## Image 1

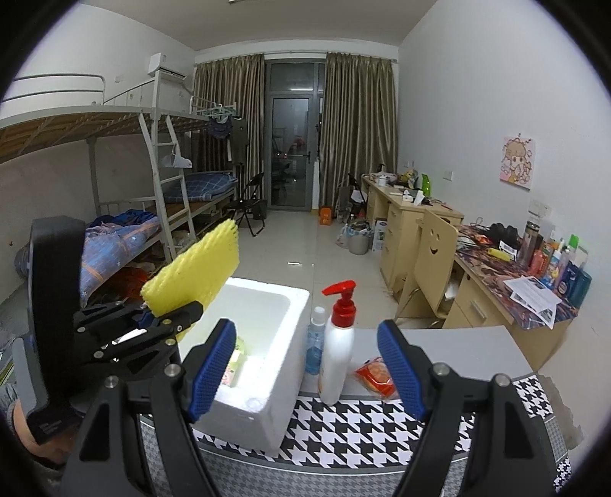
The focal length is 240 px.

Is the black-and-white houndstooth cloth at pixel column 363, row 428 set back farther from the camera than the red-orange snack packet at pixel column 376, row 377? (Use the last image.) no
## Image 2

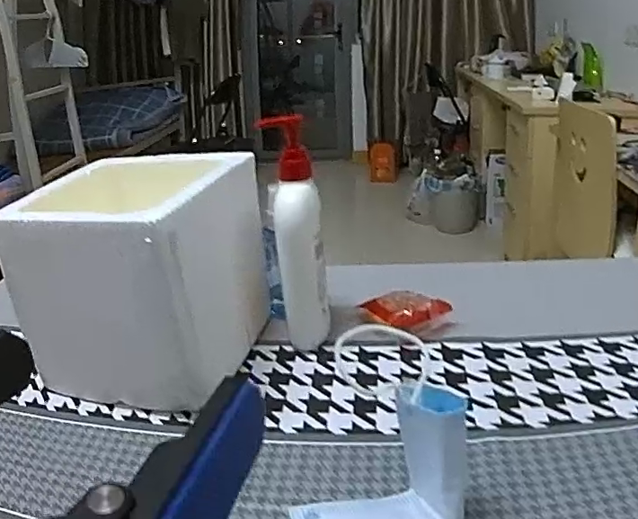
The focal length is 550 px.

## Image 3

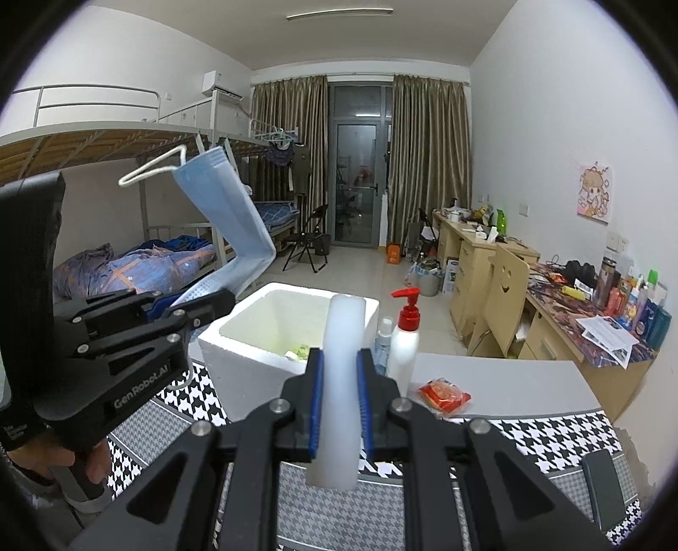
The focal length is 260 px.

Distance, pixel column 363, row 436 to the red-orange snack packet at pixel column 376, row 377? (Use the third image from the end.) That's roughly 0.10 meters.
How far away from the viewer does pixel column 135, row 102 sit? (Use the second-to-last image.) Looks like 3.40 meters.
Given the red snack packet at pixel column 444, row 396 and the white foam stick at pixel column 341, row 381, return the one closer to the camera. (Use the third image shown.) The closer one is the white foam stick.
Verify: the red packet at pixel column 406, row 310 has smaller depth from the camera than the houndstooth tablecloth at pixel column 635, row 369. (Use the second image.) no
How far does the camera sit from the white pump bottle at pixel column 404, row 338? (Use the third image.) Looks like 0.31 meters.
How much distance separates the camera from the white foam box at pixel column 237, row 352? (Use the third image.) Looks like 0.24 meters.
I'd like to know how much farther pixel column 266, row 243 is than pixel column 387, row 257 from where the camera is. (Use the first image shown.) Pixel column 266, row 243 sits 0.73 meters further back.
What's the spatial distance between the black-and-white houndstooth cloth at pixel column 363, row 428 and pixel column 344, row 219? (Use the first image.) My estimate is 3.24 meters.
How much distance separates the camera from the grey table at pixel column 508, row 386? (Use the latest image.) I'd say 0.39 meters.
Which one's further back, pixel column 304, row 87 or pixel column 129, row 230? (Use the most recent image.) That's pixel column 304, row 87.
